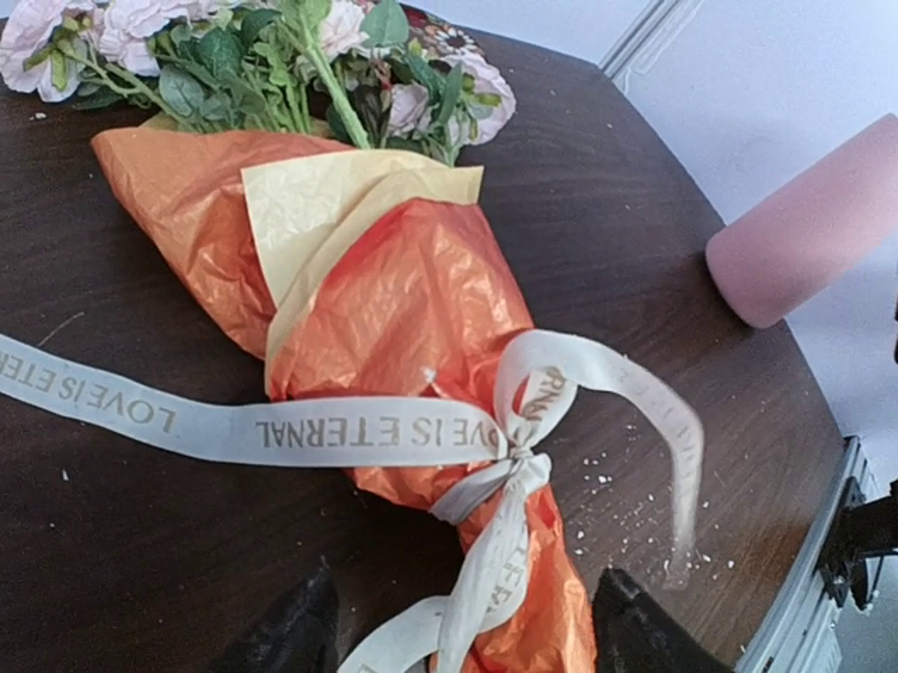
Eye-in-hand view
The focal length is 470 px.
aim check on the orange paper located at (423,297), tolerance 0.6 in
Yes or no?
no

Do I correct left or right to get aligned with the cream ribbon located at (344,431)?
left

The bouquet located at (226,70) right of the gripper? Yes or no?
no

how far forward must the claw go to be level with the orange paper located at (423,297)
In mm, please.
roughly 106 mm

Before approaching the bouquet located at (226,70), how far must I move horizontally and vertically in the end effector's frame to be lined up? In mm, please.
left: 133 mm, then up: 142 mm

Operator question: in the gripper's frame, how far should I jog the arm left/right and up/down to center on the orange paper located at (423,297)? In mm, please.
left: 17 mm, then up: 32 mm

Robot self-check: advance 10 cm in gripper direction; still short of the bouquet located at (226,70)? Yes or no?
yes

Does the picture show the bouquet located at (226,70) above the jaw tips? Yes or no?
yes

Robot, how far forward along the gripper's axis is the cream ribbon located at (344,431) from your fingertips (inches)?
roughly 2.8 in

